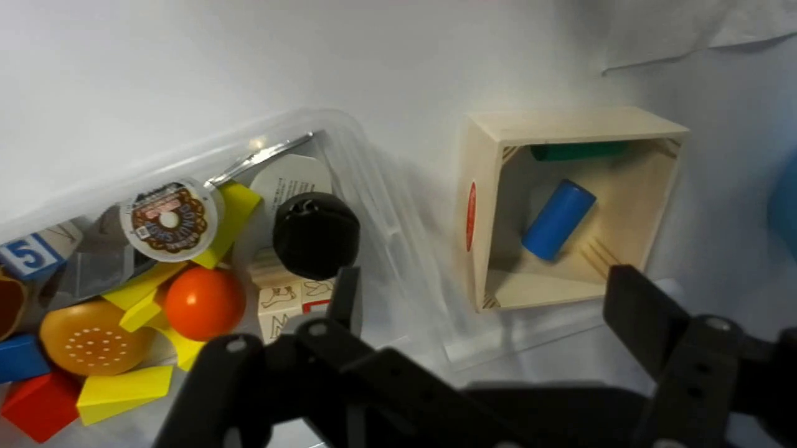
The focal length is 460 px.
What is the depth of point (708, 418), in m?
0.08
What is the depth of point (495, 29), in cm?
29.7
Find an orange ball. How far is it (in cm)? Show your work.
Location: (206, 299)
Opposite edges: (166, 298), (243, 311)
Size in pixels = √((243 − 166)² + (311 − 298)²) = 78 px
True size ≈ 5.1 cm
Depth = focal length × true size / size in pixels = 460 × 5.1 / 78 = 30.1 cm
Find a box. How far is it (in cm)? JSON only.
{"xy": [546, 285], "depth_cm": 36.8}
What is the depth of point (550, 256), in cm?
36.5
